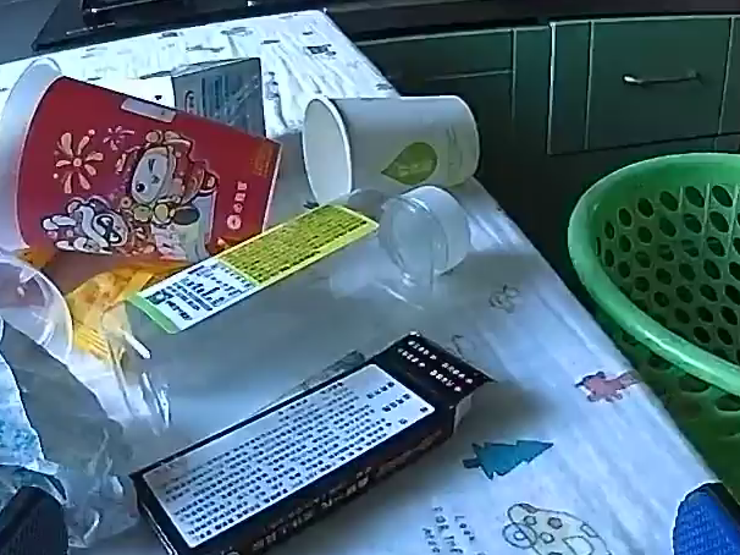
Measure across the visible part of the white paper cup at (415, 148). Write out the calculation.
Real span: about 9.8 cm
Opposite edges: (303, 152), (479, 147)
Span in pixels = sqrt((479 - 303)^2 + (152 - 147)^2) = 176 px
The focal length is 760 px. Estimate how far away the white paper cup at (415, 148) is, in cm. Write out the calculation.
Distance = focal length * real span / span in pixels = 760 * 9.8 / 176 = 42.3 cm
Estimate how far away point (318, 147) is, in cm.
41.8
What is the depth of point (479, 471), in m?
0.258
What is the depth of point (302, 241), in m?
0.292
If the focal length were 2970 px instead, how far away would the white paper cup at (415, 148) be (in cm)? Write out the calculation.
Distance = focal length * real span / span in pixels = 2970 * 9.8 / 176 = 165.4 cm
